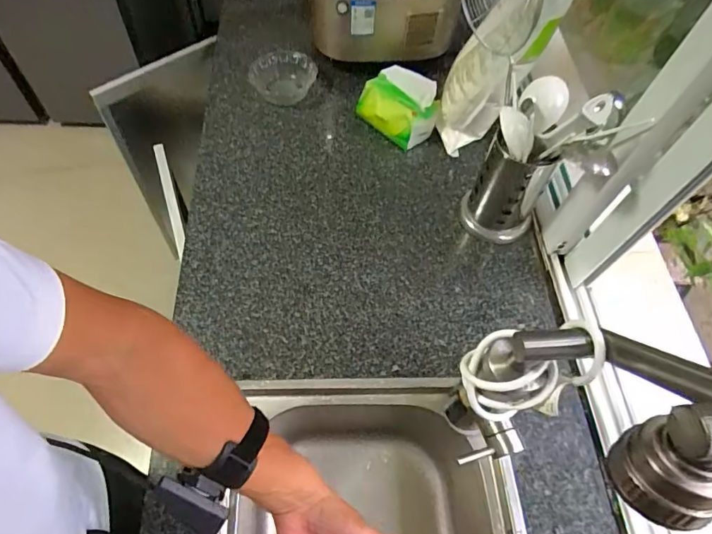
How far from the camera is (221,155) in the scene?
867 millimetres

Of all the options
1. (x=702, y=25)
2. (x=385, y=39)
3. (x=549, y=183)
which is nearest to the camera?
(x=702, y=25)

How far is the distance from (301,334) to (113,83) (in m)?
0.757

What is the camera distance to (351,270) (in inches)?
28.85

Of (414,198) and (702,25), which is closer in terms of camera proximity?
(702,25)

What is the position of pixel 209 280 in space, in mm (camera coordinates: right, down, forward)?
(-236, 21, 706)

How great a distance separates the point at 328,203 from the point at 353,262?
0.125m

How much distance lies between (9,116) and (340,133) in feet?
6.619

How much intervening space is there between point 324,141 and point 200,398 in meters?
0.624

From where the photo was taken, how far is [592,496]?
588mm

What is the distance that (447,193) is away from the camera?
2.716 feet

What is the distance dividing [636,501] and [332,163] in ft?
2.299

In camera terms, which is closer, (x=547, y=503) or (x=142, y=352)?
(x=142, y=352)

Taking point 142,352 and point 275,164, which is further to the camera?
point 275,164

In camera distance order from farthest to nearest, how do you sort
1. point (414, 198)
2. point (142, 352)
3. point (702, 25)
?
1. point (414, 198)
2. point (702, 25)
3. point (142, 352)

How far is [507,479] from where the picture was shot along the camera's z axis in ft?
1.898

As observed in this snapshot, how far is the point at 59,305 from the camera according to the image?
270 mm

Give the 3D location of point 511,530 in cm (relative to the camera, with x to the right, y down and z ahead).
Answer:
(18.6, 31.9, 55.9)

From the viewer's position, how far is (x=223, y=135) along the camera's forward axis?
89.8 centimetres

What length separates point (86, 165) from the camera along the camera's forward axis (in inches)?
67.57

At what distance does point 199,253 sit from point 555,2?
60.8 centimetres

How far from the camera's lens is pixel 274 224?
0.764 metres

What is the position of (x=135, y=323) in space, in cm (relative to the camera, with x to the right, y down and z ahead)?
(-17.0, 4.3, 33.2)
